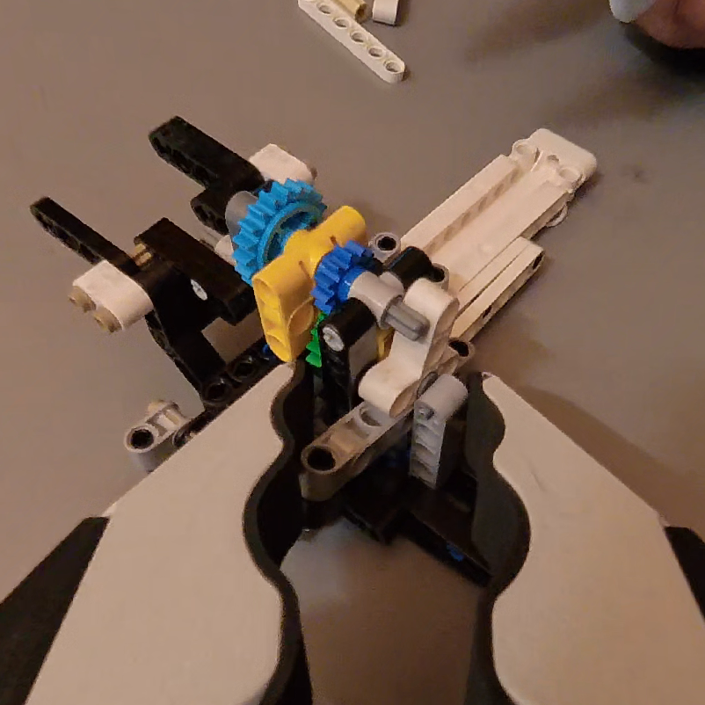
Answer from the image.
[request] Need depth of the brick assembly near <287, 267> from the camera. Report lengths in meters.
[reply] 0.132 m
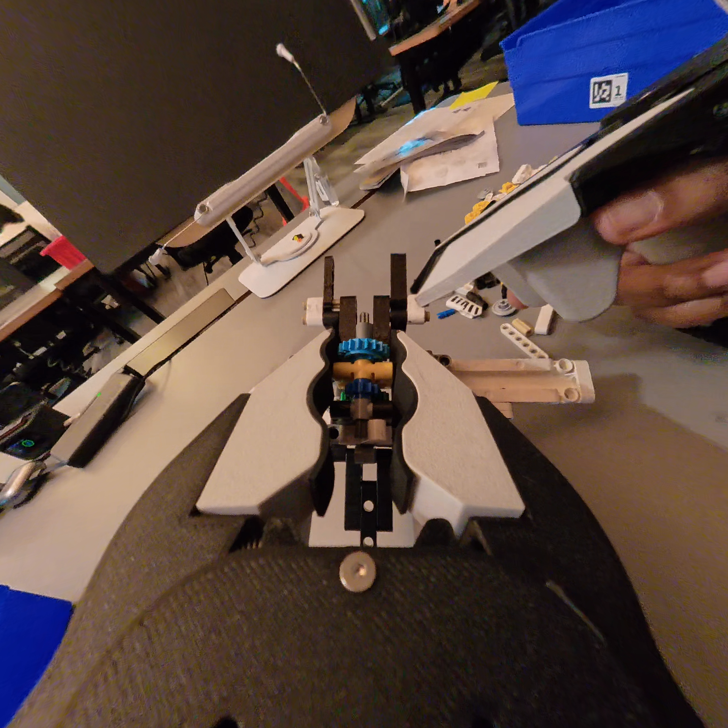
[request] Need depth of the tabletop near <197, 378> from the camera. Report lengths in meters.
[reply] 0.414 m
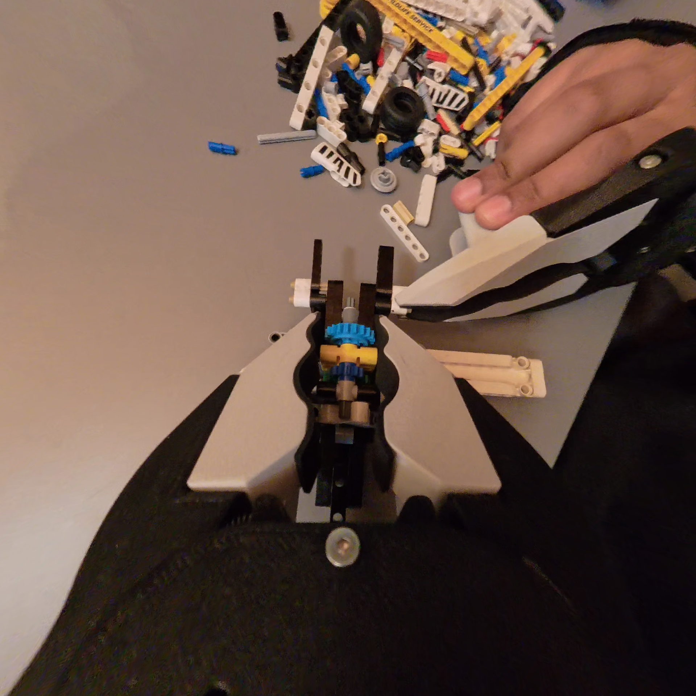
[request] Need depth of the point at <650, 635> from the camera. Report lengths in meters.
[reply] 0.161 m
